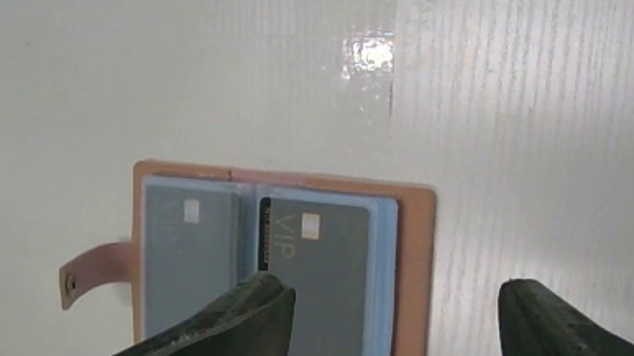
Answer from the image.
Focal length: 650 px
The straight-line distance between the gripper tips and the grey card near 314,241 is 13.5cm.
